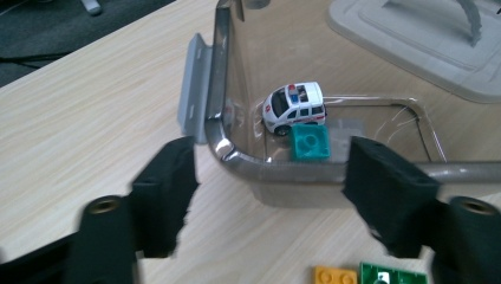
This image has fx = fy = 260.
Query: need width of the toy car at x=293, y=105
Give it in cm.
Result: 4 cm
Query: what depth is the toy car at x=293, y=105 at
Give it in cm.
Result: 25 cm
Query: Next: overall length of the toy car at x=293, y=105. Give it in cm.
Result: 6 cm
